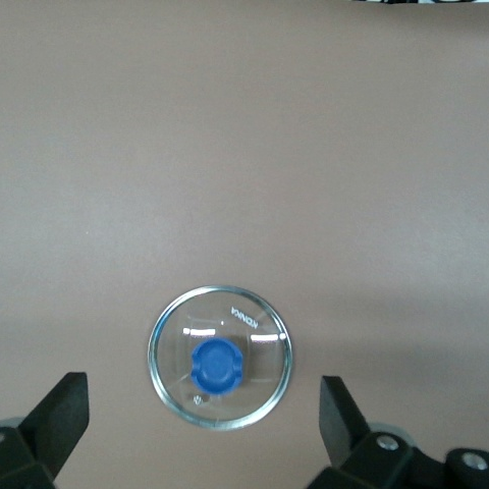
(1) check: width of the blue knob < 20 mm?
Solution: No.
(2) How far from the camera would you say the blue knob is?
Solution: 426 mm.
